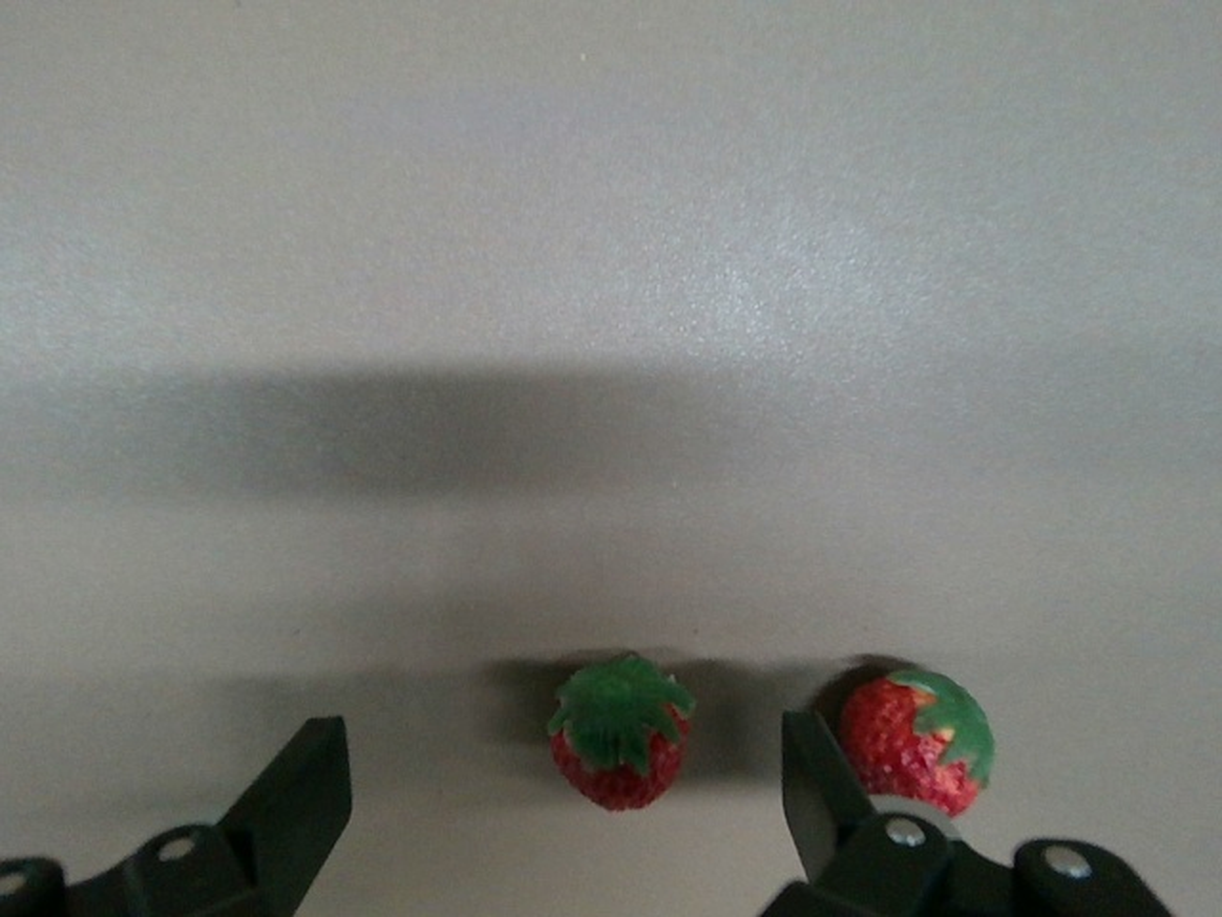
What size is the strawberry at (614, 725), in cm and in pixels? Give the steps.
Actual size ~ 3.1 cm
Endpoints: (561, 686), (677, 773)
Apparent size = sqrt((677 - 561)**2 + (773 - 686)**2) = 145 px
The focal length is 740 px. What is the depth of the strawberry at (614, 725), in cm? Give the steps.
Distance = focal length * actual size / apparent size = 740 * 3.1 / 145 = 15.8 cm
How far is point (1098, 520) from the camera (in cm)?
17.0
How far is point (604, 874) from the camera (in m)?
0.185
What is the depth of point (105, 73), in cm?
15.7
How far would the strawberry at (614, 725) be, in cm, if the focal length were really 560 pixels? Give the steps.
Distance = focal length * actual size / apparent size = 560 * 3.1 / 145 = 12.0 cm
